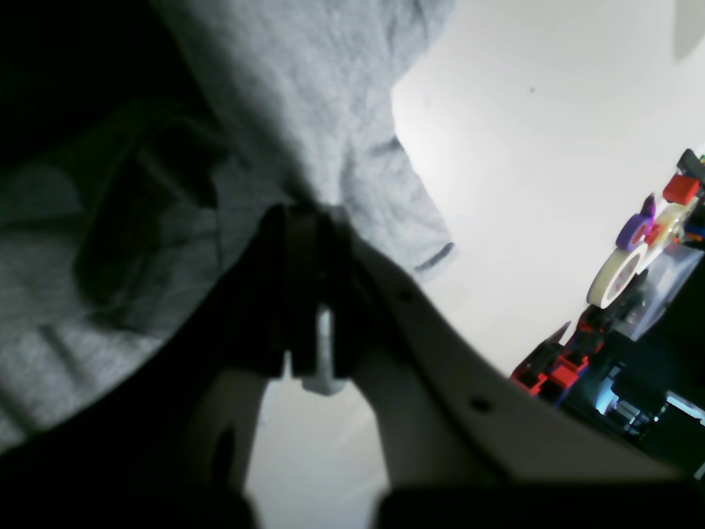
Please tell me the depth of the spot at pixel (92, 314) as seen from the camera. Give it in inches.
5.2 in
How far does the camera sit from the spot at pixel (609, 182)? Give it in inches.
18.8 in
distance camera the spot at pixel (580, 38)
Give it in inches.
11.0 in
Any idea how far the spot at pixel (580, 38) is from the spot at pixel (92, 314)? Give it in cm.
33.0 cm
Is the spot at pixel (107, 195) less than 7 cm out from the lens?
No
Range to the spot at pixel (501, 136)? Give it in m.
0.275 m
